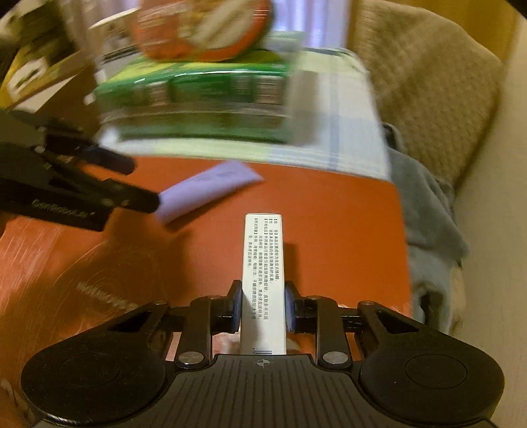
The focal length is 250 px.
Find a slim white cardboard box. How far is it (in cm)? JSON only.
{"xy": [262, 333], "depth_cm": 11.5}
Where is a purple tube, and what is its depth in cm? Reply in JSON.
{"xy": [229, 175], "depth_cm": 25.2}
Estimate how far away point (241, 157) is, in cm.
27.8
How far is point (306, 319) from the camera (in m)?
0.094
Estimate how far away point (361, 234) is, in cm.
21.6
